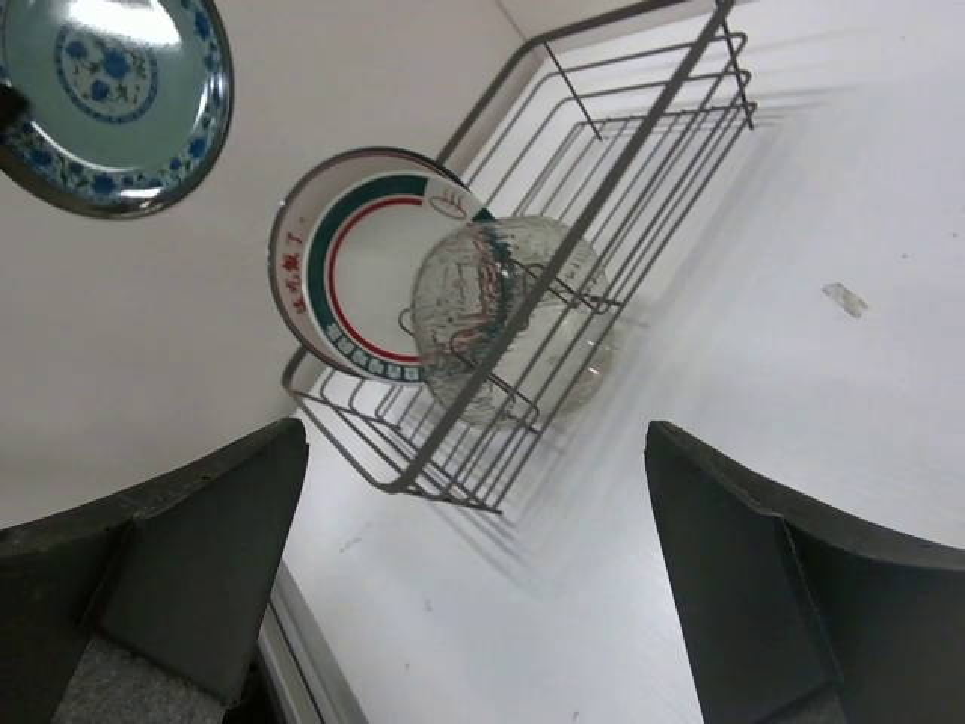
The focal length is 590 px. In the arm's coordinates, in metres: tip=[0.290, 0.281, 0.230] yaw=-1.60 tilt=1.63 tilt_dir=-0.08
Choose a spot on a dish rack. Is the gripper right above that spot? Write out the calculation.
Dish rack: at (641, 142)
Going straight down, the gripper lands at: (783, 657)
Offset right in the picture ≈ 0.043 m (measured parallel to the ground, though from here the point appears left of the landing spot)
Offset up in the picture ≈ 0.273 m
Picture right, in the arm's axes = (cos(yaw), sin(yaw)) = (cos(-1.60), sin(-1.60)) = (-0.029, -1.000)
Picture up, in the arm's axes = (-sin(yaw), cos(yaw)) = (1.000, -0.029)
Move = offset right × picture right + offset up × picture up = 0.043 × (-0.029, -1.000) + 0.273 × (1.000, -0.029) = (0.272, -0.051) m
New position = tip + move = (0.290, 0.281) + (0.272, -0.051) = (0.562, 0.230) m
Distance to move = √(0.272² + (-0.051)²) = 0.277 m
Lined up (within 0.02 m)? 0.277 ≥ 0.02, so no
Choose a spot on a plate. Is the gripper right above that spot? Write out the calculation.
Plate: at (370, 242)
Going straight down, the gripper lands at: (783, 657)
Offset right in the picture ≈ -0.191 m
Offset up in the picture ≈ 0.340 m
Picture right, in the arm's axes = (cos(yaw), sin(yaw)) = (cos(-1.60), sin(-1.60)) = (-0.029, -1.000)
Picture up, in the arm's axes = (-sin(yaw), cos(yaw)) = (1.000, -0.029)
Move = offset right × picture right + offset up × picture up = -0.191 × (-0.029, -1.000) + 0.340 × (1.000, -0.029) = (0.346, 0.181) m
New position = tip + move = (0.290, 0.281) + (0.346, 0.181) = (0.636, 0.462) m
Distance to move = √(0.346² + 0.181²) = 0.390 m
Lined up (within 0.02 m)? 0.390 ≥ 0.02, so no
